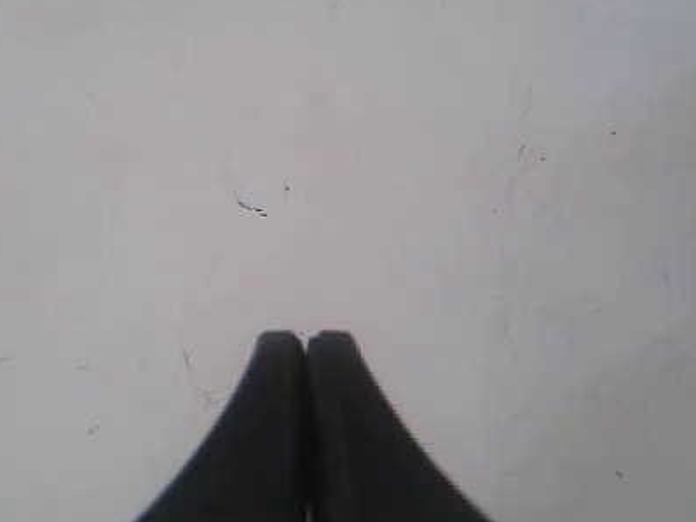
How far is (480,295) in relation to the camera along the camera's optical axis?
0.278 meters

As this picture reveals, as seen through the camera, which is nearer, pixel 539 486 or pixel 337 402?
pixel 337 402

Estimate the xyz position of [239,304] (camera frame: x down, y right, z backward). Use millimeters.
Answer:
(14, -35, -277)

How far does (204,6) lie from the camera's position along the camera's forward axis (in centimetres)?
40.7

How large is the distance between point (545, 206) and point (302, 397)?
0.222 m

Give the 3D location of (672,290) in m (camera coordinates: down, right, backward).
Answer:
(0.008, 0.100, -0.278)

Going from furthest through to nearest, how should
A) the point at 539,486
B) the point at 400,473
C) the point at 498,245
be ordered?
the point at 498,245
the point at 539,486
the point at 400,473

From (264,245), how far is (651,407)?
128mm

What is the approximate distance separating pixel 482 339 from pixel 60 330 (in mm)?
131

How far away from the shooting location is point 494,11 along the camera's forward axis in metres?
0.393

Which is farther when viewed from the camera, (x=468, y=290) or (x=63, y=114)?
(x=63, y=114)

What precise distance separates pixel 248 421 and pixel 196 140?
0.842 feet

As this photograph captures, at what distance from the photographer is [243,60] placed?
0.374 metres

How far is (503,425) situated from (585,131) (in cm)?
13.5

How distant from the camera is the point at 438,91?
0.353 m

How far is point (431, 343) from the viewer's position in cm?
26.5

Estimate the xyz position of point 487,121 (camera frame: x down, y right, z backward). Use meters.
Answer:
(-0.055, 0.055, -0.338)

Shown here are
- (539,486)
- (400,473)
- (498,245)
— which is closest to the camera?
(400,473)

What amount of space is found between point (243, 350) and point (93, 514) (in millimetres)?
62

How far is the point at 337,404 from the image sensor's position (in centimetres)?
9.6

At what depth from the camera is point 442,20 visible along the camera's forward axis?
39.0 cm

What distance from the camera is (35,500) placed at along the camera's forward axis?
0.232 metres
